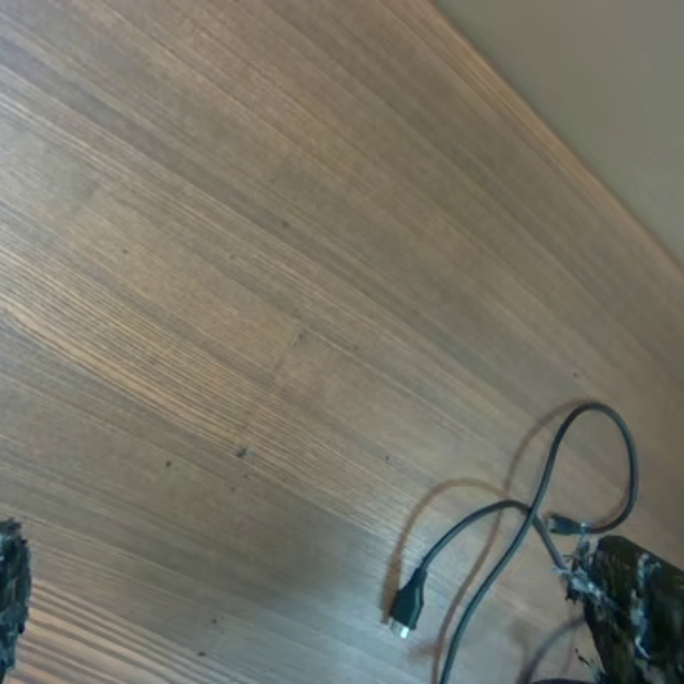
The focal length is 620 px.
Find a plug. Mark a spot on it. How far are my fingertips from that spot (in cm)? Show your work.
Where the fingertips would meet: pixel (311, 561), depth ≈ 9.5 cm
Plug: pixel (411, 597), depth ≈ 47.7 cm
Ahead = object depth - fingertip depth = 47.7 - 9.5 = 38.2 cm
Right of the fingertips ≈ 7.4 cm
Down from the fingertips ≈ 16.3 cm
Straight-line distance = √(ahead² + right² + down²) = √(38.2² + 7.4² + 16.3²) = 42.2 cm
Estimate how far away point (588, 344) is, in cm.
56.9
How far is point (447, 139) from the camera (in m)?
0.500
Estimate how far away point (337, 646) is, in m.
0.452
